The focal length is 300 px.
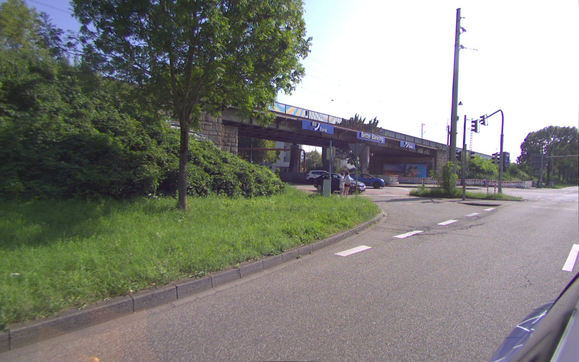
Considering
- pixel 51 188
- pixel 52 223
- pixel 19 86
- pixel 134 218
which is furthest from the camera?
pixel 19 86

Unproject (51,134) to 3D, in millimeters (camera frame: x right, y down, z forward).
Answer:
(-7097, -1254, 9058)

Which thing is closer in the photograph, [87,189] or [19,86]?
[87,189]

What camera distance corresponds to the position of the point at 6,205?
655cm

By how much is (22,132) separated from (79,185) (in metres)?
2.25

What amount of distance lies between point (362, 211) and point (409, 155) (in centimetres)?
4879

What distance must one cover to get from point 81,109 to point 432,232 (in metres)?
12.7

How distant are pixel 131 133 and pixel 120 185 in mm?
4813

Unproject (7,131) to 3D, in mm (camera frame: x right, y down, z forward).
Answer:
(-7649, -1207, 8227)

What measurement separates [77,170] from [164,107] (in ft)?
9.54

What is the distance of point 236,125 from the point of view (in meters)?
27.6

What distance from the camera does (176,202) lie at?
8.28 meters

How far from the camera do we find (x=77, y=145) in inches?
369

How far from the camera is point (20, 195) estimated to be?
7.37 meters

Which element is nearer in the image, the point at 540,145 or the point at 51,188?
the point at 51,188

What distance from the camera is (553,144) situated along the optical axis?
6340cm

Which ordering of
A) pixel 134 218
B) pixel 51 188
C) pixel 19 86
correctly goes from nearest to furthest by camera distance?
pixel 134 218 → pixel 51 188 → pixel 19 86

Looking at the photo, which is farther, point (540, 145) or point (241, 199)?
point (540, 145)

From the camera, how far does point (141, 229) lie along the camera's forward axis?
244 inches

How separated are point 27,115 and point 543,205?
22.8m

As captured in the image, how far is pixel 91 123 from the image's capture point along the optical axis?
11.6 m

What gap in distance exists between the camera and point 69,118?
10.5m

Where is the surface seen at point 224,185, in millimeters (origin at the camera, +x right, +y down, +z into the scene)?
(-2306, 283, 11371)
